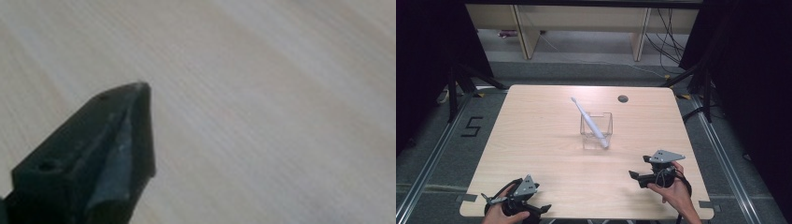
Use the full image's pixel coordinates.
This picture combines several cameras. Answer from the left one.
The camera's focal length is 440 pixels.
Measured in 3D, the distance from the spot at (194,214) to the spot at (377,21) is 4.6 in.
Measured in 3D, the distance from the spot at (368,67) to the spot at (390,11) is 1.4 in.
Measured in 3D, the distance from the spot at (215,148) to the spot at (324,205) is 1.8 in.
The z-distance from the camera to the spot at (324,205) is 6.1 in.
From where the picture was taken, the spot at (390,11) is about 7.5 in away.
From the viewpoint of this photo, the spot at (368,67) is 7.0 in away.
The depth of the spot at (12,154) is 7.5 in.
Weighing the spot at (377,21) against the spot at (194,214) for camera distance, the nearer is the spot at (194,214).
